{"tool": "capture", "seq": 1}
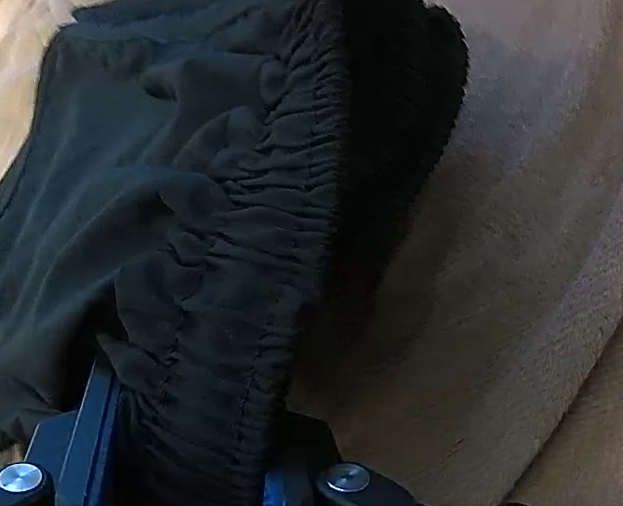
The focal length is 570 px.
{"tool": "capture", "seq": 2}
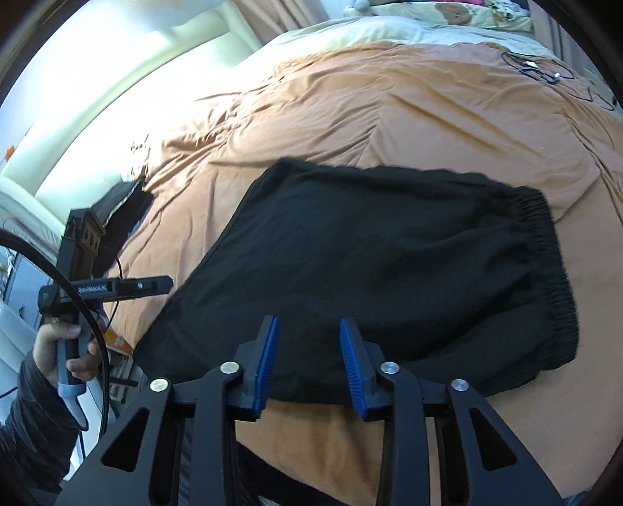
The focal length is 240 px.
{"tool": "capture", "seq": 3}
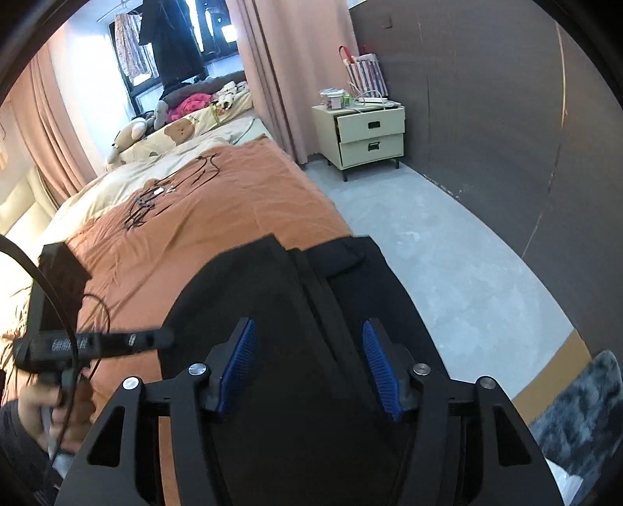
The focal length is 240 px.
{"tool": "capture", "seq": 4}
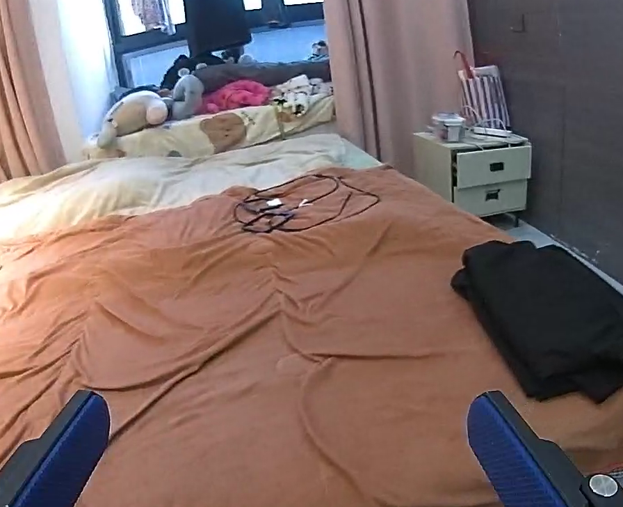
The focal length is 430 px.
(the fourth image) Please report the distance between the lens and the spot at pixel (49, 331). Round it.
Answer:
Close to 16 inches.
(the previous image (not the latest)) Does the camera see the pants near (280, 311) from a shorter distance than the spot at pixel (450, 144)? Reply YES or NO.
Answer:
YES
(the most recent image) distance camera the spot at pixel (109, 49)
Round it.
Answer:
The depth is 91 inches.
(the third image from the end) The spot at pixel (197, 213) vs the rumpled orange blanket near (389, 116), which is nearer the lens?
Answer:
The rumpled orange blanket near (389, 116) sits closer.
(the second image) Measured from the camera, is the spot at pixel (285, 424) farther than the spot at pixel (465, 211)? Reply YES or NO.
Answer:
NO
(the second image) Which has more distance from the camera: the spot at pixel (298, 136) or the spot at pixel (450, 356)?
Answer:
The spot at pixel (298, 136) is more distant.
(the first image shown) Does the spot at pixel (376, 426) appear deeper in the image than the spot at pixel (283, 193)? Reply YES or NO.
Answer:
YES
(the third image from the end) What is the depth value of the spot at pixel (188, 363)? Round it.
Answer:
Around 9 inches.
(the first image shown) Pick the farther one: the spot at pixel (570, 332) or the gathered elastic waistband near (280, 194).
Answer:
The spot at pixel (570, 332).
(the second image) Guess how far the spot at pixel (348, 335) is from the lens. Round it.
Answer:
Depth: 4 inches.
